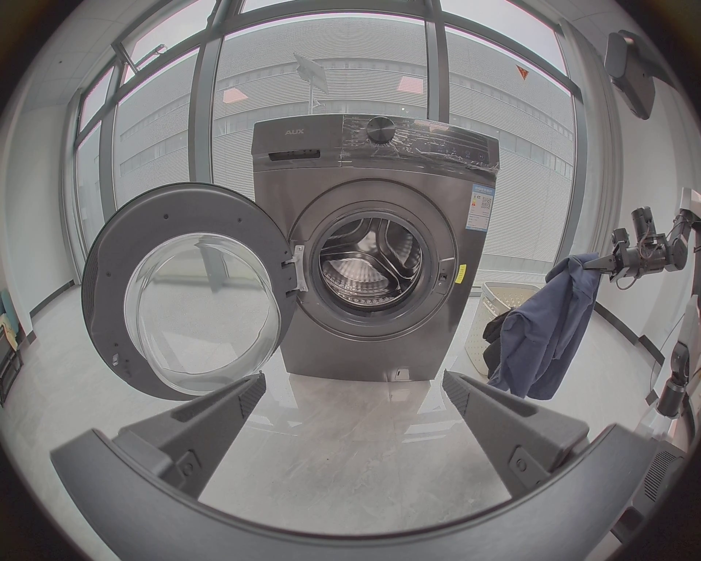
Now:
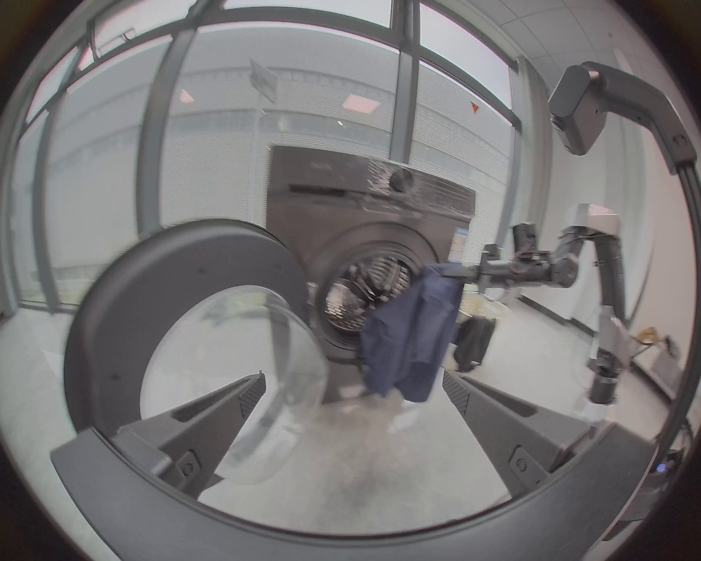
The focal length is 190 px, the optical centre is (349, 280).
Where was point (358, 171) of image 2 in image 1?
[332, 129]
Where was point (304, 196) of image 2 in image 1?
[283, 162]
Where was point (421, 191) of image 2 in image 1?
[410, 140]
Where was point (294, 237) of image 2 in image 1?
[278, 201]
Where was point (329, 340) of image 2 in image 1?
[322, 307]
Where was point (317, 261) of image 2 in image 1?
[301, 222]
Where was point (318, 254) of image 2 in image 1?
[301, 215]
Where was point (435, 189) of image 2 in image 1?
[430, 136]
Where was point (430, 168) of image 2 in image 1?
hidden
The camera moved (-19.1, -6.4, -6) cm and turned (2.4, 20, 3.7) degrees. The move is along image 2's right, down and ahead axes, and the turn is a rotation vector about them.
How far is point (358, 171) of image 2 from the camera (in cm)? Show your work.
Match in image 1: (332, 129)
Lens distortion: too large to triangulate
Depth ≈ 37.2 cm
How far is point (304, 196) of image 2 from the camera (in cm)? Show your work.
Match in image 1: (283, 162)
Lens distortion: too large to triangulate
Depth ≈ 36.5 cm
